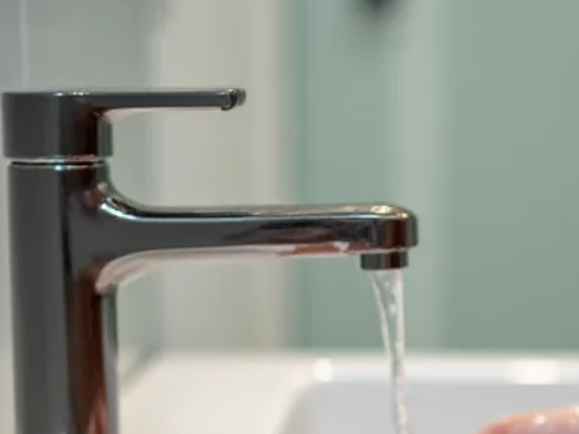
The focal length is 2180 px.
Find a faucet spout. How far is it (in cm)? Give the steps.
Location: (239, 233)
Opposite edges: (87, 239), (415, 233)
Size in the image = √((415 − 87)² + (239 − 233)²) = 328 px
Real size ≈ 11.0 cm
Depth = focal length × real size ÷ size in the image = 2180 × 11.0 ÷ 328 = 73.1 cm
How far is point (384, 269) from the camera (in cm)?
73.7
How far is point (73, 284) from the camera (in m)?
0.729
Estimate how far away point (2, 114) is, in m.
0.723
